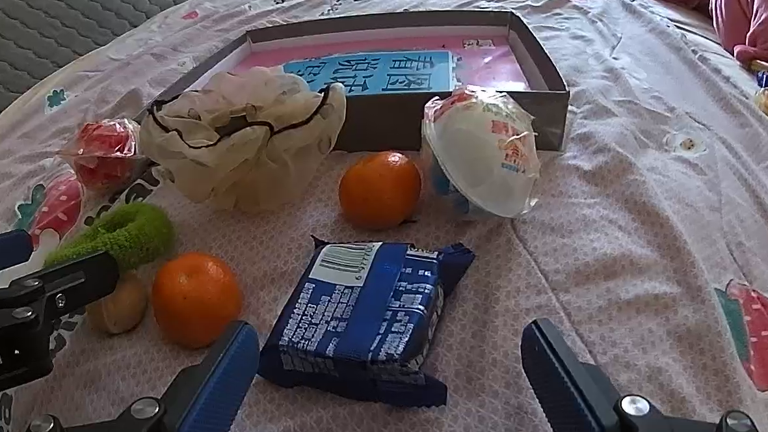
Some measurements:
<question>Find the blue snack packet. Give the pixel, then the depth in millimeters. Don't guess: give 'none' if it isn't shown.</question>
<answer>(368, 319), 126 millimetres</answer>
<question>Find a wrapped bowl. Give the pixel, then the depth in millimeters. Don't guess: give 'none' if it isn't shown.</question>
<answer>(485, 160), 149 millimetres</answer>
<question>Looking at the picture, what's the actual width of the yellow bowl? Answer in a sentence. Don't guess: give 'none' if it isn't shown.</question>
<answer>none</answer>
